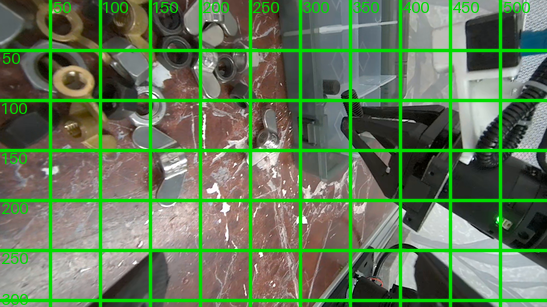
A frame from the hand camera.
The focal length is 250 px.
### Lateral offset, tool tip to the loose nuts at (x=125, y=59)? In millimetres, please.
left: 91mm

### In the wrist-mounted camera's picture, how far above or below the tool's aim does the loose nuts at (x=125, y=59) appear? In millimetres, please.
up: 58mm

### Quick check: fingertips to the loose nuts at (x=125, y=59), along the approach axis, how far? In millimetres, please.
approximately 74mm

